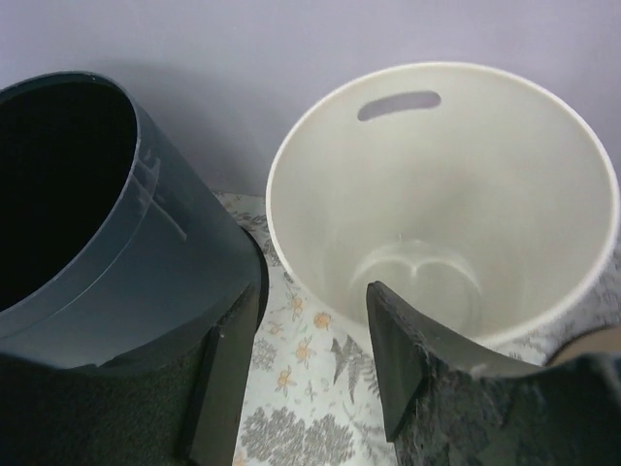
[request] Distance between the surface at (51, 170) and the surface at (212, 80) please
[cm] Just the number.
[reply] 19.2
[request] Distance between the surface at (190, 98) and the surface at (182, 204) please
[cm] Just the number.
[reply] 13.6
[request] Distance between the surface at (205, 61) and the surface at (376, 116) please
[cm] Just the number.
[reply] 15.7
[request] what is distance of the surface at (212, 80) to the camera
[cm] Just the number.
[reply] 34.6
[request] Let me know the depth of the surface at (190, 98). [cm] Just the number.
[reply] 37.7
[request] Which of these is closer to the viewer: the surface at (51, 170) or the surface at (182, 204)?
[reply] surface at (182, 204)
